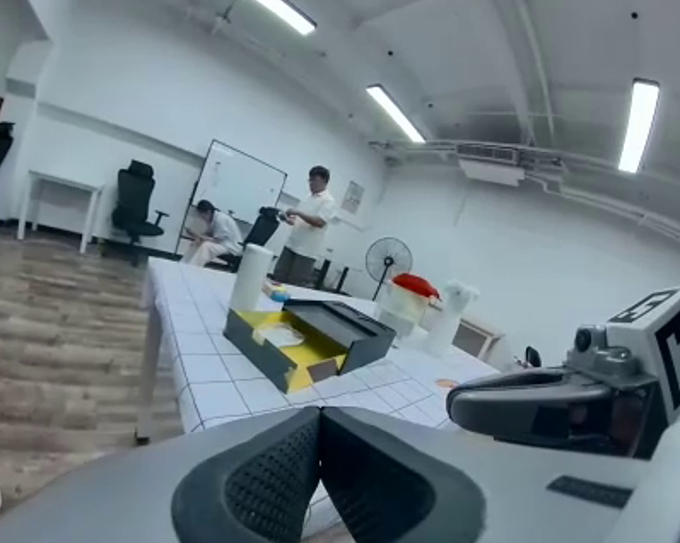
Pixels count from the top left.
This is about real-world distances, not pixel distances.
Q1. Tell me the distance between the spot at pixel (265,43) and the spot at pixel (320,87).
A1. 1.04 metres.

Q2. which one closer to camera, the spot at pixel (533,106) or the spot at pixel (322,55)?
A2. The spot at pixel (533,106).

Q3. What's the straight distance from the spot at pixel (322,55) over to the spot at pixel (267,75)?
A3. 0.84 metres.

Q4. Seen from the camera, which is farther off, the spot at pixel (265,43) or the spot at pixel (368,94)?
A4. The spot at pixel (368,94).

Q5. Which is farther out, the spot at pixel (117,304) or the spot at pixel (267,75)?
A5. The spot at pixel (267,75).

